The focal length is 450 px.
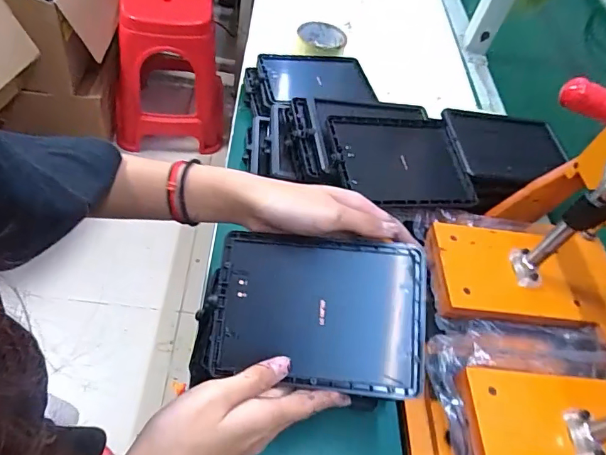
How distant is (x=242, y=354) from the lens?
35.7cm

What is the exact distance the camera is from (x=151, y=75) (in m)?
1.809

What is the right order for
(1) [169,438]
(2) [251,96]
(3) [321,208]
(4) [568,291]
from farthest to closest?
(2) [251,96], (4) [568,291], (3) [321,208], (1) [169,438]

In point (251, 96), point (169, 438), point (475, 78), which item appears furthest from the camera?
point (475, 78)

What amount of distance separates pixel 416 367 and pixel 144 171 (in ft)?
0.877

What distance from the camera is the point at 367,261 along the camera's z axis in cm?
37.2

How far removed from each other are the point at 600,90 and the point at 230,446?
327 mm

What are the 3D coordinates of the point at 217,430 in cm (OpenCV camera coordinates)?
(-5.3, 12.5, 27.5)

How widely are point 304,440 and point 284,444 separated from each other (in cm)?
1.9

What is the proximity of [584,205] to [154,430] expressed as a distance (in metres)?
0.381

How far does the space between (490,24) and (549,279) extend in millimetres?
564

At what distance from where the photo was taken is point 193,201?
14.11 inches

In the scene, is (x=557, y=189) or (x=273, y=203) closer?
(x=273, y=203)

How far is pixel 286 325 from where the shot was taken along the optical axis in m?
0.363

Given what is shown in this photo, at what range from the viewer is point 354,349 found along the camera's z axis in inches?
14.08

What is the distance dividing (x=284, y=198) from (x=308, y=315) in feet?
0.315

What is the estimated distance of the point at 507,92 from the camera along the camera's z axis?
0.917 m

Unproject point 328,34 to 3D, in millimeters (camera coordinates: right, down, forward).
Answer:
(41, -322, 760)

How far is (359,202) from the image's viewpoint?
1.192 ft

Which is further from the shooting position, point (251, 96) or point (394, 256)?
point (251, 96)

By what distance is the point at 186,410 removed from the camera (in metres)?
0.273

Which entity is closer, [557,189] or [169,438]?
[169,438]

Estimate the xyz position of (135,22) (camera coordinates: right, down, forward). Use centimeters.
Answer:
(-49.1, -60.1, 129.6)
